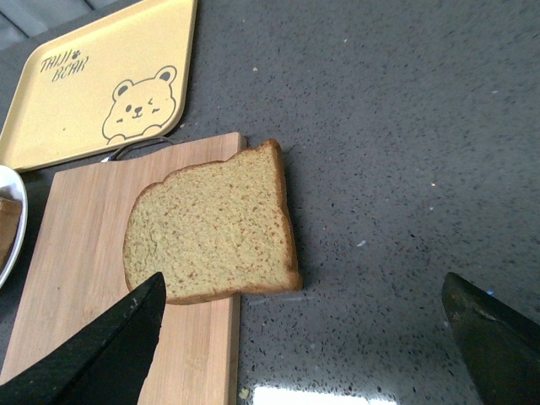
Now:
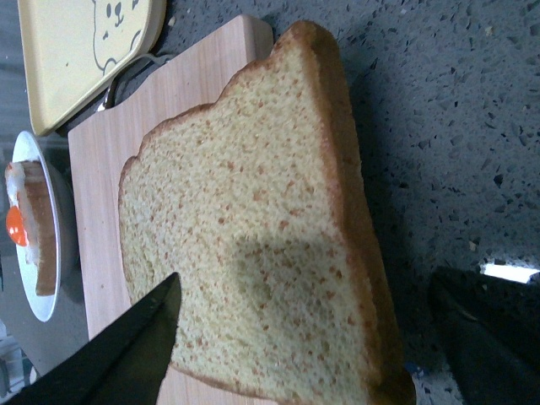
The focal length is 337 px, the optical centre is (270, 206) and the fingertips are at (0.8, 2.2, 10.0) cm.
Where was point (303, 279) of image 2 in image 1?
[262, 229]
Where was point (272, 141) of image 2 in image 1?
[254, 176]
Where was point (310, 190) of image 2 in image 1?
[269, 194]
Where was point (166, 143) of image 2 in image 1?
[189, 175]
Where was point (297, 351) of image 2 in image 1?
[255, 261]
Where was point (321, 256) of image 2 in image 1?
[270, 219]
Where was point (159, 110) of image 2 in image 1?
[171, 165]
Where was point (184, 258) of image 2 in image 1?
[189, 231]
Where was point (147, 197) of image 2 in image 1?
[164, 203]
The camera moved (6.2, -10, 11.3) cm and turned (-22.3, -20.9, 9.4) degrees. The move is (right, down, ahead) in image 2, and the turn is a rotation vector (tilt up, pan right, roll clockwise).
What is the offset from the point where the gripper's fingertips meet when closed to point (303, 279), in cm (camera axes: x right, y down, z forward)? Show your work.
Same point in image 1: (262, 229)
Lens distortion: small
Without the rotation = (262, 229) rotated by (22.3, 20.9, -9.4) degrees = (386, 80)
Shift in y = 80 − 279 = -199 px
Pixels from centre = 80 − 206 = -126 px
Depth = (focal length × move down − pixels from centre × move ahead) / shift = (337 × (-10) − (-126) × 11.3) / (-199) = (-3370 − (-1423.8)) / (-199) = -1946.2 / (-199) = 9.8 cm
Right of the camera = (x − centre x) × depth / focal length = (303 − 270) × 9.8 / 337 = 1.0 cm
Down from the camera = (y − centre y) × depth / focal length = (279 − 206) × 9.8 / 337 = 2.1 cm
From the fingertips = (right, down, depth) − fingertips = (1.0, 2.1, 9.8) − (0.8, 2.2, 10.0) = (0.2, -0.1, -0.2) cm
Would closing now pinch that exact spot? yes
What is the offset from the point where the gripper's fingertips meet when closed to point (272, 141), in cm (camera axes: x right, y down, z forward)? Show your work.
Same point in image 1: (254, 176)
Lens distortion: small
Without the rotation = (254, 176) rotated by (22.3, 20.9, -9.4) degrees = (370, 17)
Shift in y = 17 − 141 = -124 px
Pixels from centre = 17 − 206 = -189 px
Depth = (focal length × move down − pixels from centre × move ahead) / shift = (337 × (-10) − (-189) × 11.3) / (-124) = (-3370 − (-2135.7)) / (-124) = -1234.3 / (-124) = 10.0 cm
Right of the camera = (x − centre x) × depth / focal length = (272 − 270) × 10.0 / 337 = 0.1 cm
Down from the camera = (y − centre y) × depth / focal length = (141 − 206) × 10.0 / 337 = -1.9 cm
From the fingertips = (right, down, depth) − fingertips = (0.1, -1.9, 10.0) − (0.8, 2.2, 10.0) = (-0.7, -4.1, 0.0) cm
Would closing now pinch that exact spot? no
